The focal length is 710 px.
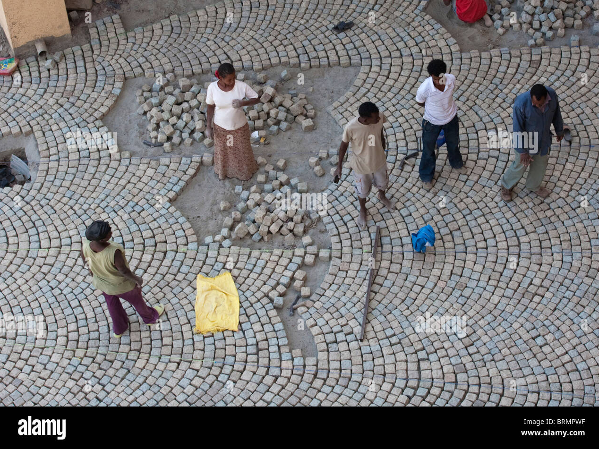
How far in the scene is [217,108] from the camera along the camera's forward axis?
8682 mm

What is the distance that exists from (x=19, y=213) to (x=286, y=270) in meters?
3.58

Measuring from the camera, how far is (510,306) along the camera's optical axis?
25.4 ft

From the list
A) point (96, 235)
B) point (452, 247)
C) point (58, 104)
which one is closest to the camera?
point (96, 235)

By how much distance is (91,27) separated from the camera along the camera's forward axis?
11.2 meters

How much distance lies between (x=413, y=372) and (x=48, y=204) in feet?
16.7

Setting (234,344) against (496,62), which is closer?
(234,344)

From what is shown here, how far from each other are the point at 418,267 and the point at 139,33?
5.95m

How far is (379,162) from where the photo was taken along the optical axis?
8.11 metres

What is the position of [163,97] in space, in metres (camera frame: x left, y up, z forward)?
(1.96, 1.84, 10.18)

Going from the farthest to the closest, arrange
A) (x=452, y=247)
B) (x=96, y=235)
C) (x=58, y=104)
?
1. (x=58, y=104)
2. (x=452, y=247)
3. (x=96, y=235)

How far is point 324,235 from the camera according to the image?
8.65m

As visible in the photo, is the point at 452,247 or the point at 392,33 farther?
the point at 392,33

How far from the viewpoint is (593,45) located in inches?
408

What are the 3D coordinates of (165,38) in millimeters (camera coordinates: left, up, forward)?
(2077, 2894, 10974)

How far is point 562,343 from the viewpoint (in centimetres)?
737

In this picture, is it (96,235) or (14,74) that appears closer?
(96,235)

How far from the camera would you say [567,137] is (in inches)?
363

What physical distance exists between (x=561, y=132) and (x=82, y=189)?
19.7ft

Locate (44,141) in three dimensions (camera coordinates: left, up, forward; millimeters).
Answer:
(3534, 1151, 9799)

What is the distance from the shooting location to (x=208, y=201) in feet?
30.1

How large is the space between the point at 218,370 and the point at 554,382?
3.43 meters

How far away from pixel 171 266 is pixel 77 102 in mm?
3367
